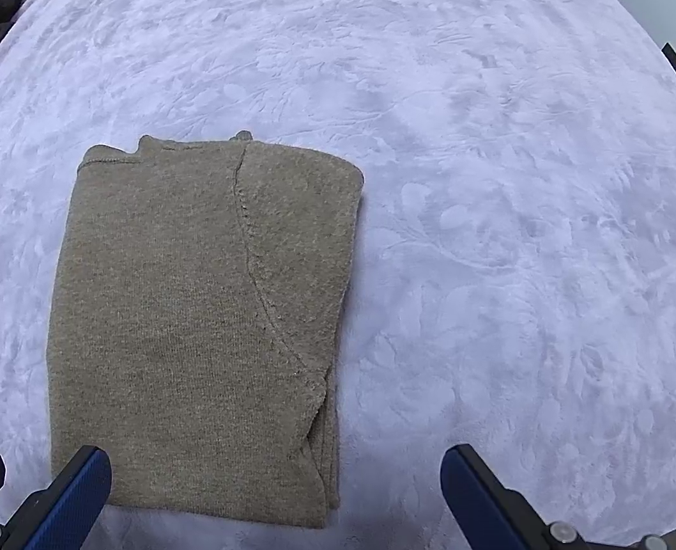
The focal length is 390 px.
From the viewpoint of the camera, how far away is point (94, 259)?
0.222 m

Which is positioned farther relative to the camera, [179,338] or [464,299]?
[464,299]

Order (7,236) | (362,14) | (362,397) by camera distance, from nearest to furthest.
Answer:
(362,397)
(7,236)
(362,14)

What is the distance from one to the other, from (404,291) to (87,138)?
1.108 ft

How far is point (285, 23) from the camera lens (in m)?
0.354

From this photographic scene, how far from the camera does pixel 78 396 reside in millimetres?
196

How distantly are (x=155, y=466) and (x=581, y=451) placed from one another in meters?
0.297

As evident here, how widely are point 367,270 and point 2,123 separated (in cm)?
49.2

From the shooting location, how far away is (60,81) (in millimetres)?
349

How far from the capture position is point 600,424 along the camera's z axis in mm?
231

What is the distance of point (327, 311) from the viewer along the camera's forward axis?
0.215 meters

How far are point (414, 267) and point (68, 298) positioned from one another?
0.769 feet

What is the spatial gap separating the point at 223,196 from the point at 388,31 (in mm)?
268

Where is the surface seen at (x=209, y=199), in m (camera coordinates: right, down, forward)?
(-0.080, -0.050, 0.238)

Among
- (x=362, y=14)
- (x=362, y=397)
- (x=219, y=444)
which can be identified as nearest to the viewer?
(x=219, y=444)

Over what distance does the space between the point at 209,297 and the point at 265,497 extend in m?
0.124

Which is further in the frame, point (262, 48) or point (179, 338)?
point (262, 48)

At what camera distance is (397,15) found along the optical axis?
1.169ft

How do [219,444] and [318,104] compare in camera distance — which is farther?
[318,104]

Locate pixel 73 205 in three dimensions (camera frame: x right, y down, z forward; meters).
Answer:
(-0.195, -0.060, 0.243)

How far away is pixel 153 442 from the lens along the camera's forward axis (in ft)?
0.670

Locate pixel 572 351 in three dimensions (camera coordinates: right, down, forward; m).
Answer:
(0.175, 0.048, 0.247)

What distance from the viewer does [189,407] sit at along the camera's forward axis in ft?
0.694
